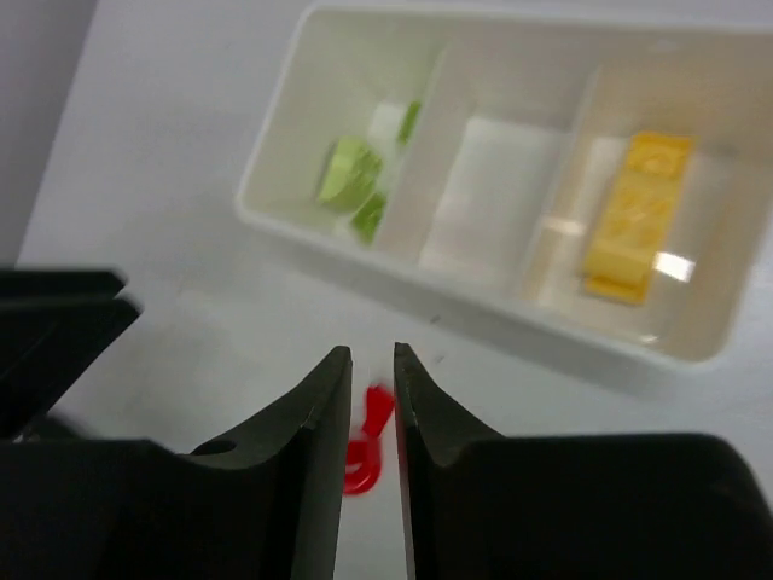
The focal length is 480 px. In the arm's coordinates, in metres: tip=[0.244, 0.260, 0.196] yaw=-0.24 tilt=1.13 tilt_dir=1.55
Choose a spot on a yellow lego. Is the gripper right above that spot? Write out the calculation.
Yellow lego: pixel (632, 230)
Spot straight below the gripper: (501, 373)
Gap right in the image ~ 0.083 m
Gap up in the image ~ 0.071 m
Image right, in the arm's axes = (cos(yaw), sin(yaw)) = (cos(-0.24), sin(-0.24)) = (0.971, -0.238)
Image up, in the arm's axes = (-sin(yaw), cos(yaw)) = (0.238, 0.971)
Move = gap right * image right + gap up * image up = 0.083 * (0.971, -0.238) + 0.071 * (0.238, 0.971) = (0.097, 0.049) m
Target = tip + move = (0.244, 0.260) + (0.097, 0.049) = (0.341, 0.309) m
Distance to move = sqrt(0.097**2 + 0.049**2) = 0.109 m
Lined up (within 0.02 m)? 0.109 >= 0.02, so no
